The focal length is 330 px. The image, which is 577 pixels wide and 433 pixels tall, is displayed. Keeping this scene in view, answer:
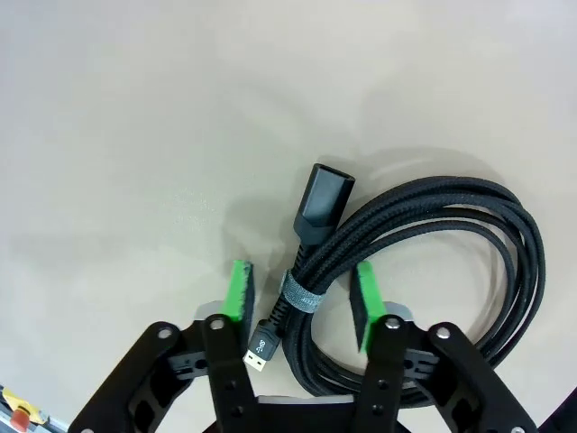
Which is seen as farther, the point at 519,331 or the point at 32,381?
the point at 32,381

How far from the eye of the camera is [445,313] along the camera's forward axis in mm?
163

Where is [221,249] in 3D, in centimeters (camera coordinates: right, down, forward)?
(-3.2, 1.3, 14.9)

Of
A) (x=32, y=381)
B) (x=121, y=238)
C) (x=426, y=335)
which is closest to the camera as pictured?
(x=426, y=335)

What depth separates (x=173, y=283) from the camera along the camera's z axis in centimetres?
15.7

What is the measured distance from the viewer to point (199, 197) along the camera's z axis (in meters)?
0.140

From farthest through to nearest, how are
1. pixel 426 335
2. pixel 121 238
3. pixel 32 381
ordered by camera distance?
pixel 32 381, pixel 121 238, pixel 426 335

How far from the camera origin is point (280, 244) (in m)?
0.148

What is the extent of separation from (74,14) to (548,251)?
280 mm

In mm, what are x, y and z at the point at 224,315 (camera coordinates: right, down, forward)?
(-23, 32, 110)

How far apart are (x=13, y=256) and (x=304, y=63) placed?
20.6cm

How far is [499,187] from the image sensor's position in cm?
12.6

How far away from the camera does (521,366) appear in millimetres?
185

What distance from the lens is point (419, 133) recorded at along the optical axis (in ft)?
0.418

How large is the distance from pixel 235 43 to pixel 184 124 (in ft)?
0.129

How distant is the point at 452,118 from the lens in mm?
124

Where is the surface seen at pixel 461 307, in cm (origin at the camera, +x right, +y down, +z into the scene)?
(9.6, 4.7, 16.1)

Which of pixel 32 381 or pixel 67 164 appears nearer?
pixel 67 164

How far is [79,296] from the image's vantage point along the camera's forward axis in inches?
6.46

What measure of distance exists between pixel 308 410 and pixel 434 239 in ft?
0.339

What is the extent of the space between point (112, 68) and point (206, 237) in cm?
9.0
